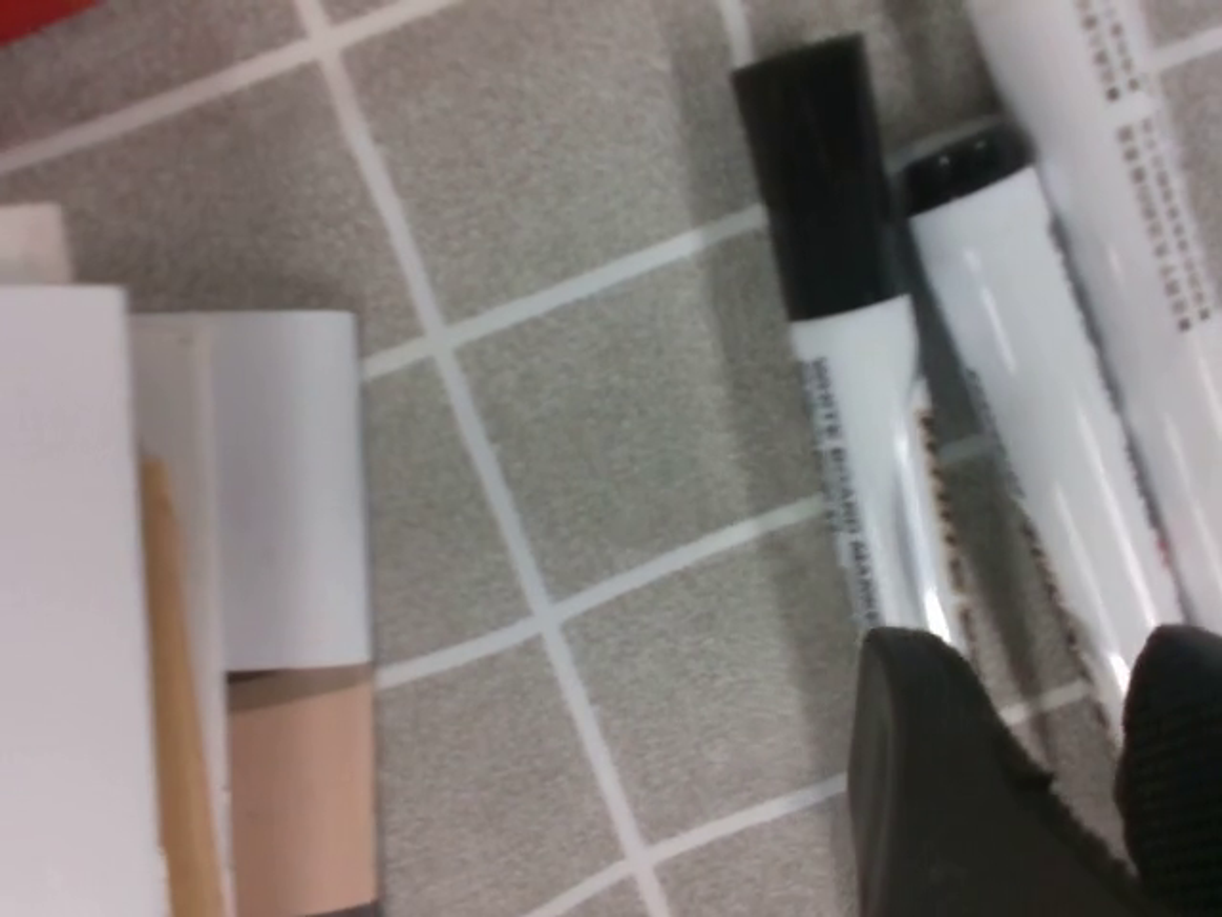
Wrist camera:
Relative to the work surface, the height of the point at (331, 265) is 0.00 metres.
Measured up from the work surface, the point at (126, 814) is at 0.02 metres.
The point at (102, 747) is 0.02 metres above the work surface.
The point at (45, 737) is 0.02 metres above the work surface.
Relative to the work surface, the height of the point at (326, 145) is 0.00 metres.
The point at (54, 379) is 0.02 metres above the work surface.
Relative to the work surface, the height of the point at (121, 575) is 0.02 metres.
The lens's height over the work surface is 0.15 metres.
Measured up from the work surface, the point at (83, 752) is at 0.02 metres.
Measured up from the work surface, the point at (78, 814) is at 0.02 metres.
